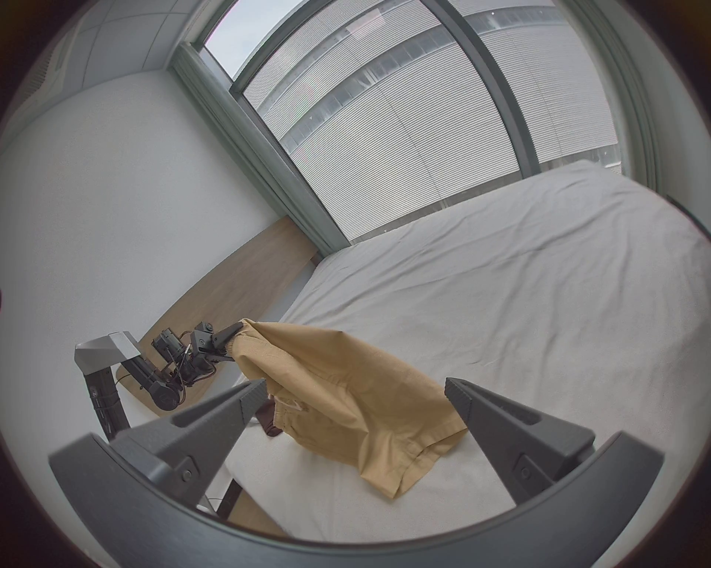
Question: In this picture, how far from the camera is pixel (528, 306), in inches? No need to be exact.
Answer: Estimated at 13 in.

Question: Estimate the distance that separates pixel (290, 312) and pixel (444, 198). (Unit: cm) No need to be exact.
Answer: 122 cm or so.

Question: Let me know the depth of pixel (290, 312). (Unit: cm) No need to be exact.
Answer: Around 108 cm.

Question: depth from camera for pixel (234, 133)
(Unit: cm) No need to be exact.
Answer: I'd say 103 cm.

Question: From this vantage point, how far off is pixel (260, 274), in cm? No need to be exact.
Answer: Its depth is about 114 cm.

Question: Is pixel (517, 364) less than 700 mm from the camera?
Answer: Yep

